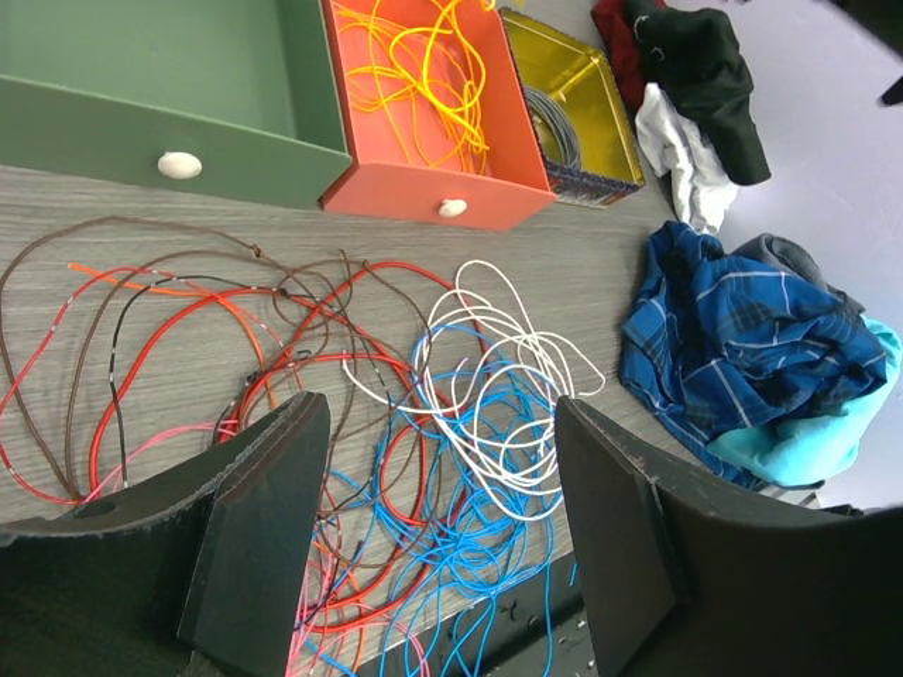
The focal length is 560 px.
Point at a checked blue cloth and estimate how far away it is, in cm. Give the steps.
Location: (735, 344)
Edges: (647, 259), (808, 416)
Apparent size = √((808 − 647)² + (416 − 259)²) = 225 px
Real size ≈ 22.8 cm
Distance from the camera = focal length × real size ÷ apparent size = 560 × 22.8 ÷ 225 = 56.7 cm
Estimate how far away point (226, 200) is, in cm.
34.5
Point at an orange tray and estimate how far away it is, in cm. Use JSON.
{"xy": [390, 184], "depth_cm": 37.1}
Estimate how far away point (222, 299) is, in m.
0.321
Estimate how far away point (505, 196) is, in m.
0.432
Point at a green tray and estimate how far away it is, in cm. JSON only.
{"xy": [114, 83], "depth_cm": 32.3}
